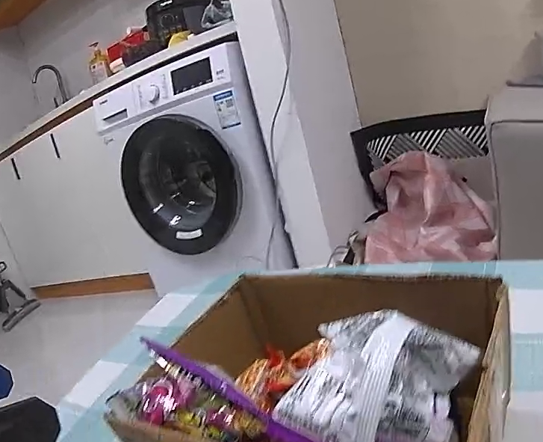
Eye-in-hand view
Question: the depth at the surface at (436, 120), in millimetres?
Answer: 1827

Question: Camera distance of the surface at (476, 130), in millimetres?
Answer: 1756

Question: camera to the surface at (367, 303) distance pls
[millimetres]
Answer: 329

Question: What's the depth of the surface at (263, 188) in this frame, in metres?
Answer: 1.669

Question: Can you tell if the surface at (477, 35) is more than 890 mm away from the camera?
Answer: yes

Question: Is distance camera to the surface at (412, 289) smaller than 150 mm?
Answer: no

